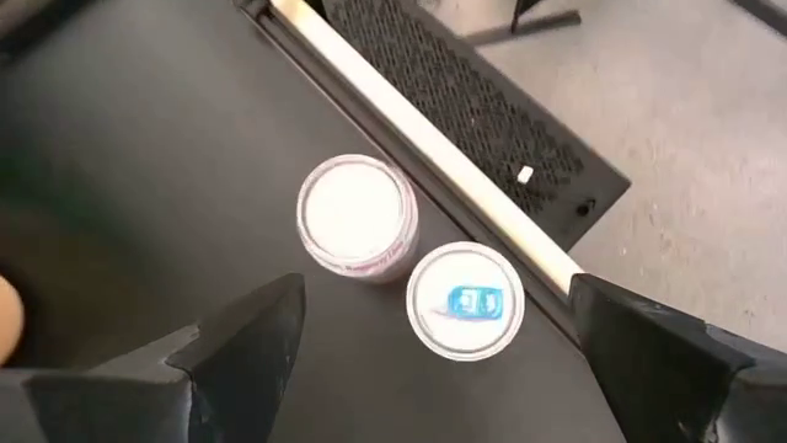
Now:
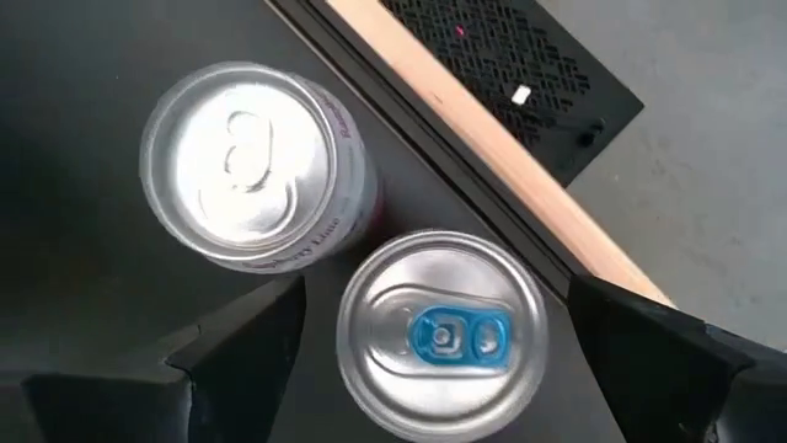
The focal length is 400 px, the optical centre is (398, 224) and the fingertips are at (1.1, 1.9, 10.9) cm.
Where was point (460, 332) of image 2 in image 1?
[475, 299]
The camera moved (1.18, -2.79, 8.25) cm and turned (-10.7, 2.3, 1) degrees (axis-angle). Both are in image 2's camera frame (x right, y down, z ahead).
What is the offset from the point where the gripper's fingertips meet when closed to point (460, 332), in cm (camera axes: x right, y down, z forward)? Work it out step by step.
Match in image 1: (475, 299)
Lens distortion: small
Without the rotation = (475, 299) rotated by (10.7, -2.3, -1) degrees = (458, 222)
Shift in y = 222 - 332 = -110 px
Pixels from centre = 222 - 224 = -2 px
Depth = (focal length * move down - pixels from centre * move ahead) / shift = (400 * (-2.79) - (-2) * 8.25) / (-110) = (-1116 - (-16.5)) / (-110) = -1099.5 / (-110) = 10.0 cm
Right of the camera = (x - centre x) * depth / focal length = (460 - 398) * 10.0 / 400 = 1.6 cm
Down from the camera = (y - centre y) * depth / focal length = (332 - 224) * 10.0 / 400 = 2.7 cm
From the fingertips = (right, down, depth) - fingertips = (1.6, 2.7, 10.0) - (1.1, 1.9, 10.9) = (0.5, 0.8, -0.9) cm
Between the fingers? yes
